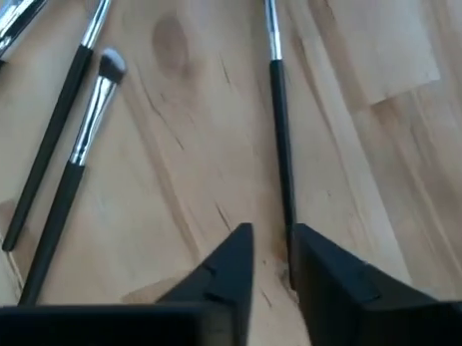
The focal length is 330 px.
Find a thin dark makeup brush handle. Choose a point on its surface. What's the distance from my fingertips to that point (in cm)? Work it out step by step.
Where the fingertips would meet: pixel (278, 235), depth ≈ 10.9 cm
Thin dark makeup brush handle: pixel (82, 61), depth ≈ 14.9 cm
Forward = object depth - fingertip depth = 14.9 - 10.9 = 4.0 cm
Right of the fingertips ≈ -8.7 cm
Down from the fingertips ≈ -7.3 cm
Total distance = √(forward² + right² + down²) = √(4.0² + (-8.7)² + (-7.3)²) = 12.0 cm
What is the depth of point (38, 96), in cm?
15.4
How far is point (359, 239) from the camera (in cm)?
14.9
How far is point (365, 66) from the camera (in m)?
0.15
